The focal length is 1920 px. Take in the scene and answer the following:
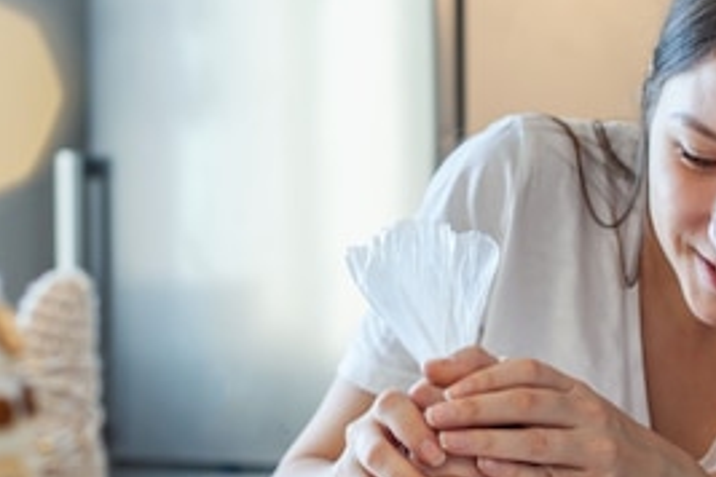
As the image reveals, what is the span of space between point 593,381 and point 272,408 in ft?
4.50

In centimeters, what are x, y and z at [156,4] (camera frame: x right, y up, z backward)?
(-34, 40, -332)

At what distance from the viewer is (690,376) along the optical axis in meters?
1.79

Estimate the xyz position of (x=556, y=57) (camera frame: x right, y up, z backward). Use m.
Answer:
(0.30, 0.28, -2.93)

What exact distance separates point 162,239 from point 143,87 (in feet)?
0.88

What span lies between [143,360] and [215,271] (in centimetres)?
22

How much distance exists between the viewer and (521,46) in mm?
2896

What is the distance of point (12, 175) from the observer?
134 inches

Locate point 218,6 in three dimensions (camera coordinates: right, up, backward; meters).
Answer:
(-0.23, 0.38, -3.20)

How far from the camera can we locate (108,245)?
332 centimetres

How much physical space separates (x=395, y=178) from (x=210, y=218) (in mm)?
410

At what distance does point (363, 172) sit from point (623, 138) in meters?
1.12

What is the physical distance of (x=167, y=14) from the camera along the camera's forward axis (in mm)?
3300

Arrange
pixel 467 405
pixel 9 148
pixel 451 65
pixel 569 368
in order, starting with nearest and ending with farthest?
pixel 467 405
pixel 569 368
pixel 451 65
pixel 9 148

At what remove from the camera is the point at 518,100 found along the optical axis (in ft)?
9.49

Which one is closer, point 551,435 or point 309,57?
point 551,435

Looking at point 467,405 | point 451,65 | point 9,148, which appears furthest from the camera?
point 9,148

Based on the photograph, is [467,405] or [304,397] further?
[304,397]

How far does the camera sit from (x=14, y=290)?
3.43 m

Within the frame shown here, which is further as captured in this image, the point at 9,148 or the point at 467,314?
the point at 9,148

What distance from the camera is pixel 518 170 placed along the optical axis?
1814 mm

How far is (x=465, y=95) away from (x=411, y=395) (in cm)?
151

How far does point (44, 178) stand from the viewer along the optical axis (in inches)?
136
